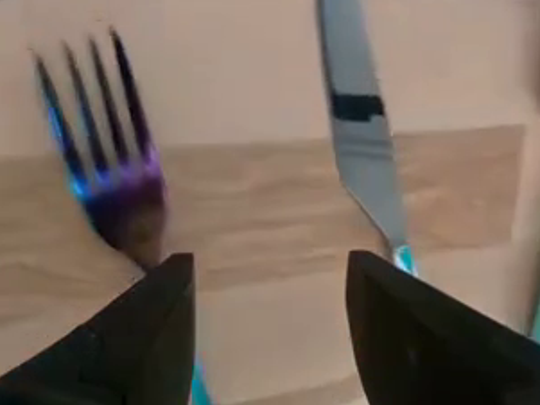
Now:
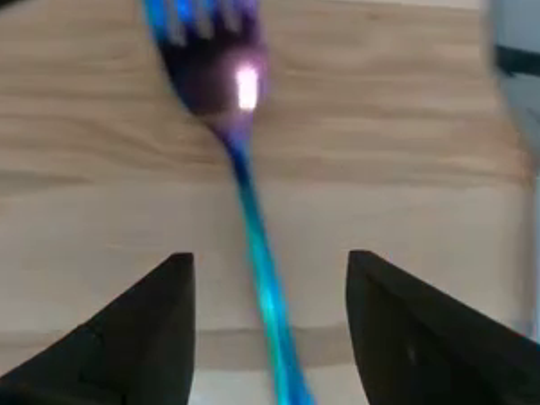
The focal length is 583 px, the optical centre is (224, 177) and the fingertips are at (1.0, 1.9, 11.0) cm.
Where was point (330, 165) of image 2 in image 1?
[227, 273]
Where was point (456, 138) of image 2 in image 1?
[318, 235]
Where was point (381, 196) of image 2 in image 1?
[270, 289]
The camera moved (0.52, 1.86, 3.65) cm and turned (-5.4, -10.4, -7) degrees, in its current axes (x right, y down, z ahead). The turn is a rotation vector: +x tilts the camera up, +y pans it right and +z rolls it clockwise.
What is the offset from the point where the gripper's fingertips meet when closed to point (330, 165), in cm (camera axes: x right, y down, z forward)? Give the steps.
Match in image 1: (227, 273)
Lens distortion: small
With the camera's turn undone = (227, 273) rotated by (5.4, 10.4, 7) degrees = (325, 224)
Shift in y = 224 - 165 = 59 px
Pixels from centre = 224 - 177 = 47 px
Depth = (focal length * move down - pixels from centre * move ahead) / shift = (583 * 1.86 - 47 * 3.65) / 59 = (1084.38 - 171.55) / 59 = 912.83 / 59 = 15.5 cm
Right of the camera = (x - centre x) * depth / focal length = (330 - 224) * 15.5 / 583 = 2.8 cm
Down from the camera = (y - centre y) * depth / focal length = (165 - 177) * 15.5 / 583 = -0.3 cm
Offset = (right, down, depth) - fingertips = (2.8, -0.3, 15.5) - (1.0, 1.9, 11.0) = (1.8, -2.2, 4.5) cm
Would closing now pinch that exact spot? no
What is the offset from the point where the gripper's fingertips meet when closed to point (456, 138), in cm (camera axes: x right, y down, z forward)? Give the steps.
Match in image 1: (318, 235)
Lens distortion: small
With the camera's turn undone = (318, 235) rotated by (5.4, 10.4, 7) degrees = (425, 199)
Shift in y = 199 - 138 = 61 px
Pixels from centre = 199 - 177 = 22 px
Depth = (focal length * move down - pixels from centre * move ahead) / shift = (583 * 1.86 - 22 * 3.65) / 61 = (1084.38 - 80.3) / 61 = 1004.08 / 61 = 16.5 cm
Right of the camera = (x - centre x) * depth / focal length = (456 - 224) * 16.5 / 583 = 6.6 cm
Down from the camera = (y - centre y) * depth / focal length = (138 - 177) * 16.5 / 583 = -1.1 cm
Offset = (right, down, depth) - fingertips = (6.6, -1.1, 16.5) - (1.0, 1.9, 11.0) = (5.6, -3.0, 5.5) cm
Would closing now pinch that exact spot? no
